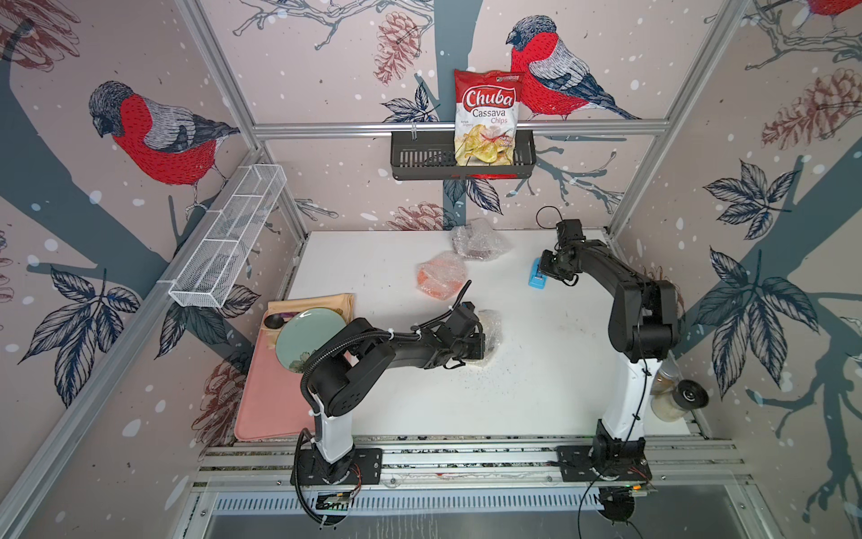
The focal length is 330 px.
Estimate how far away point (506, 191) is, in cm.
114.7
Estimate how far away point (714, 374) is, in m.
0.825
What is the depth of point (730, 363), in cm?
78.3
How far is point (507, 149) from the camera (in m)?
0.881
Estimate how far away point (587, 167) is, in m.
1.076
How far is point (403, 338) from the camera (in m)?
0.595
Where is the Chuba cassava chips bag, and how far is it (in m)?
(485, 131), 0.873 m
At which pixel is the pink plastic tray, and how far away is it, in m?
(262, 416), 0.815 m
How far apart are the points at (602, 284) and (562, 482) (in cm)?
45.3
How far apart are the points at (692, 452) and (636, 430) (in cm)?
28.9
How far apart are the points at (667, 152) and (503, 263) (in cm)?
59.1
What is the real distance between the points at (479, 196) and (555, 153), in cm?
28.6
